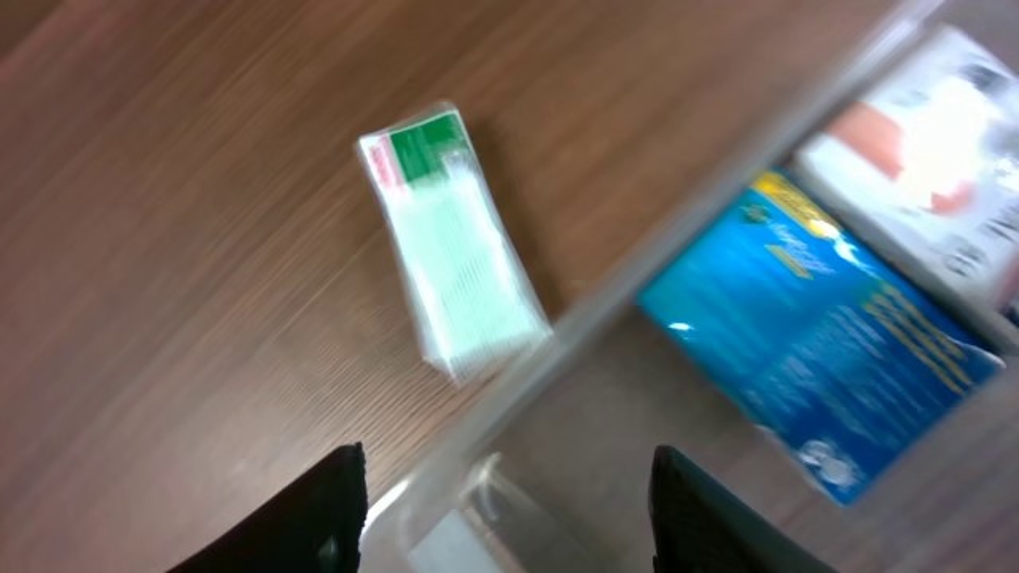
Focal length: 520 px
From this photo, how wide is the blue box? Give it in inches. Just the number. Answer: 4.3
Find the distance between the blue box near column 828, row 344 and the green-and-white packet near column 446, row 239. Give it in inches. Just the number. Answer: 6.5
